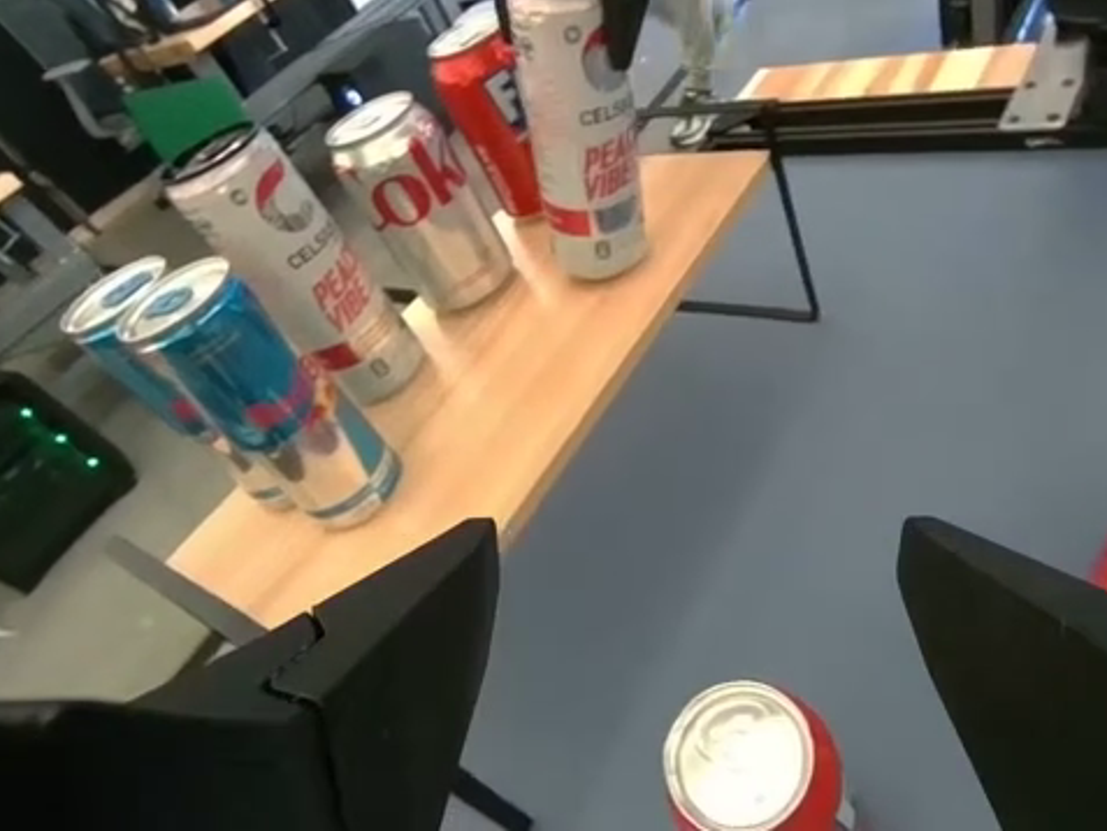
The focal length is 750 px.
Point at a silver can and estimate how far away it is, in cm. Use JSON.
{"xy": [398, 165], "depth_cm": 38.8}
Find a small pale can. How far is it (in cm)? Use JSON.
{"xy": [89, 321], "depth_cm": 30.4}
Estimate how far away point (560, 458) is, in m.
0.357
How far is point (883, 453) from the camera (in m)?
0.471
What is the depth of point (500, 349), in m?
0.424
